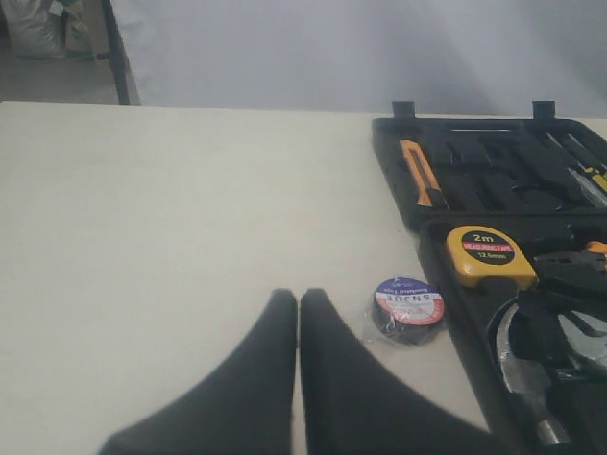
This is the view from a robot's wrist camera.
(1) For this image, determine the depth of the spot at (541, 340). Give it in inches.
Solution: about 12.0 inches
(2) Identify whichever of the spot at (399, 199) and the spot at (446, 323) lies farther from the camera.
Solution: the spot at (399, 199)
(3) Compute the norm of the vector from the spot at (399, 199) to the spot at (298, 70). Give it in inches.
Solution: about 13.9 inches
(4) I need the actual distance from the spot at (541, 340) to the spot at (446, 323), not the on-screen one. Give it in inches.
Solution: about 2.6 inches
